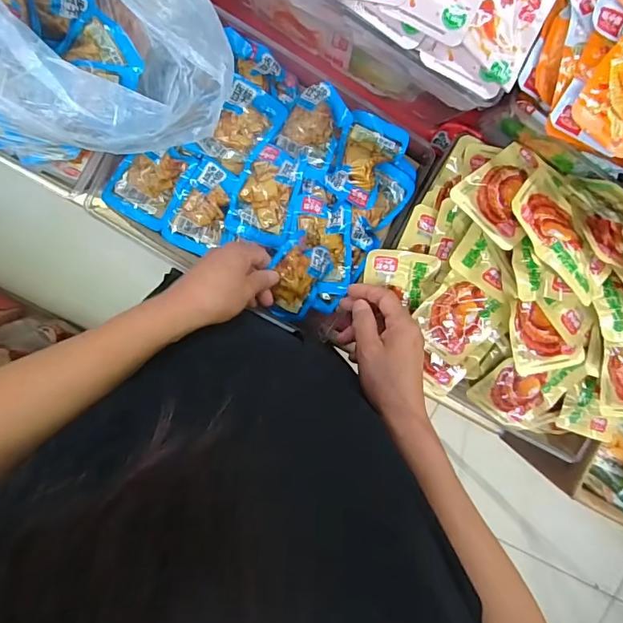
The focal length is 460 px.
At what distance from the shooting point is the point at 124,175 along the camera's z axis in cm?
47.7

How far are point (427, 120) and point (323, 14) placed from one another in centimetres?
18.1

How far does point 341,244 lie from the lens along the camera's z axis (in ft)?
1.631

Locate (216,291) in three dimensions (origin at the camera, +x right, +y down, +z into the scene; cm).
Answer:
(-8.4, -1.9, 40.2)

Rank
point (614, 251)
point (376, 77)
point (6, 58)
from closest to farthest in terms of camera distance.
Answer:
point (6, 58) < point (614, 251) < point (376, 77)

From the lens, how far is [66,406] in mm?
334

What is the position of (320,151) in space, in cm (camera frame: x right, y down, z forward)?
(0.9, -17.3, 47.6)

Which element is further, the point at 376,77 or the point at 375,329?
the point at 376,77

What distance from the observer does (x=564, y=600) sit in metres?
1.683

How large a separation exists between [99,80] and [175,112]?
2.85 inches

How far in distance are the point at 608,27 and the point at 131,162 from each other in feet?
1.477

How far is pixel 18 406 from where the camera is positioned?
0.317 meters

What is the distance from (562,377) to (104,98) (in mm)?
504

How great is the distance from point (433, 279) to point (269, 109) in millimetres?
243

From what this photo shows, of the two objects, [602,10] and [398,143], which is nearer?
[602,10]

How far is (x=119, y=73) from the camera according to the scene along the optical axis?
392mm

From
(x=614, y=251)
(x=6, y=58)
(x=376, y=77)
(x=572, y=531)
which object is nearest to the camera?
(x=6, y=58)

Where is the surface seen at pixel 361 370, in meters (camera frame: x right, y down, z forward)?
(0.043, 0.048, 0.414)

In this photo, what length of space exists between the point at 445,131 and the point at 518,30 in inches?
6.10

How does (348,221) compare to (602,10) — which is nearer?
(602,10)

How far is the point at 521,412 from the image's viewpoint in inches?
20.25

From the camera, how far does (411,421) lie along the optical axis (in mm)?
401

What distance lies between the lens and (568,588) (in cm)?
167.8
